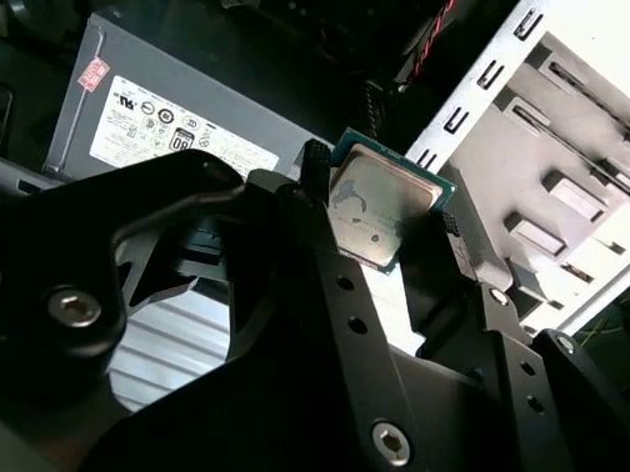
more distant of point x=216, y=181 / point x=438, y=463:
point x=216, y=181
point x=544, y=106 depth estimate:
36.5 cm
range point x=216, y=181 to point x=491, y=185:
34.4 cm
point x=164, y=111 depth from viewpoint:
22.1 cm
